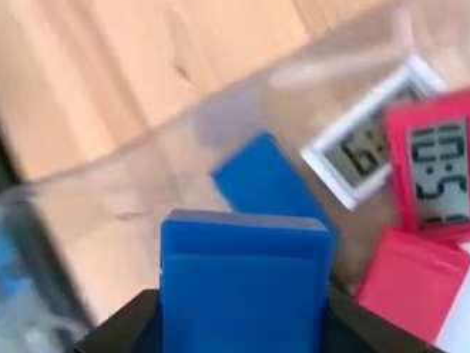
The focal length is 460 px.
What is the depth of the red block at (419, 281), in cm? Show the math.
Actual span ≈ 3.5 cm
Endpoints: (372, 260), (454, 298)
Span in the image = sqrt((454 - 372)^2 + (298 - 260)^2) = 90 px
Depth = focal length * actual span / span in the image = 460 * 3.5 / 90 = 17.9 cm
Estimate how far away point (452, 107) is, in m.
0.174
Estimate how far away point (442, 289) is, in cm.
18.5
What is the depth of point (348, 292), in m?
0.232
